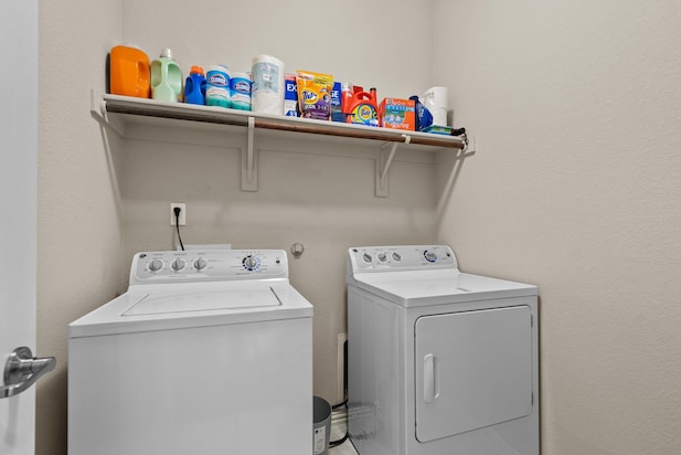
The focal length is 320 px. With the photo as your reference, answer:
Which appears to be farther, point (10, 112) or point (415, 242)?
point (415, 242)

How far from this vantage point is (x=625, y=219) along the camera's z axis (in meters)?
1.14

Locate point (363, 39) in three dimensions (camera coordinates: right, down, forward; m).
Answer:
(0.15, -1.21, 2.04)

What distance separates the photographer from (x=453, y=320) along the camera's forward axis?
1.28 metres

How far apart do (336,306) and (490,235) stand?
97 centimetres

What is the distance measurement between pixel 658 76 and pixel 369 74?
1406 mm

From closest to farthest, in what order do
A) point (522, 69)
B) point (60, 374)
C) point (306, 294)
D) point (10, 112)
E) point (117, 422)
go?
1. point (10, 112)
2. point (117, 422)
3. point (60, 374)
4. point (522, 69)
5. point (306, 294)

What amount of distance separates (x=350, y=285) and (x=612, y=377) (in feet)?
3.79

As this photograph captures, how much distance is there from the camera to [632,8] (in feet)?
3.65

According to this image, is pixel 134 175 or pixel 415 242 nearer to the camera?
pixel 134 175

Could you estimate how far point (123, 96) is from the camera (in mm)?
1305

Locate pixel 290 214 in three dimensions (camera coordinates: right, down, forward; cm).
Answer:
(-29, -7, 186)

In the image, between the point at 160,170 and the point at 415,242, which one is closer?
the point at 160,170

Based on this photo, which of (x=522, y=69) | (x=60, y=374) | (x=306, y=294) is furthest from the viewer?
(x=306, y=294)

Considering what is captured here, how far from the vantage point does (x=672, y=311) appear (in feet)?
3.36

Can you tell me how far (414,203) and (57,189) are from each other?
1804mm

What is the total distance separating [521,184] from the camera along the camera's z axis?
5.02ft

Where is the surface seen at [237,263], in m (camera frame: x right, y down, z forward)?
(-0.51, 0.18, 1.56)

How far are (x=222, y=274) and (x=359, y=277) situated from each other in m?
0.69

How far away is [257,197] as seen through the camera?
1.80 meters

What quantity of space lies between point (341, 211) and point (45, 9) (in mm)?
1461

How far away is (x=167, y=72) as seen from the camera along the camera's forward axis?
4.71 feet

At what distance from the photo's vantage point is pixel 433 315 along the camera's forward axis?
126 cm
